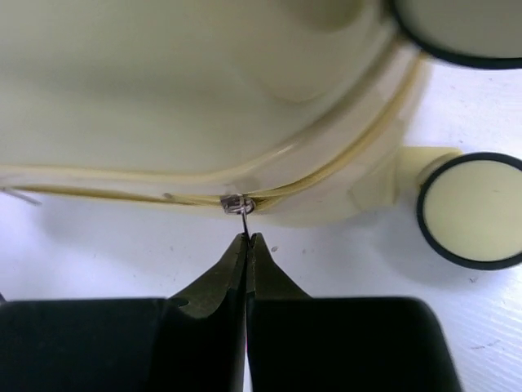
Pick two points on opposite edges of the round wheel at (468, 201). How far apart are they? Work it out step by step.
True size ≈ 5.3 cm
Endpoints: (468, 153), (468, 267)
Size in pixels = 267 − 153 = 114 px
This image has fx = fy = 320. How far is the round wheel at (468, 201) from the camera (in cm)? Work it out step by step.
Distance = focal length × true size ÷ size in pixels = 320 × 5.3 ÷ 114 = 14.9 cm
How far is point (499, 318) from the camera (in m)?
0.17
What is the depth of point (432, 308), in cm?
18.6
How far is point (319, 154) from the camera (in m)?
0.12
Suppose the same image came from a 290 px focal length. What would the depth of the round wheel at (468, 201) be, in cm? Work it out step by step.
Distance = focal length × true size ÷ size in pixels = 290 × 5.3 ÷ 114 = 13.5 cm
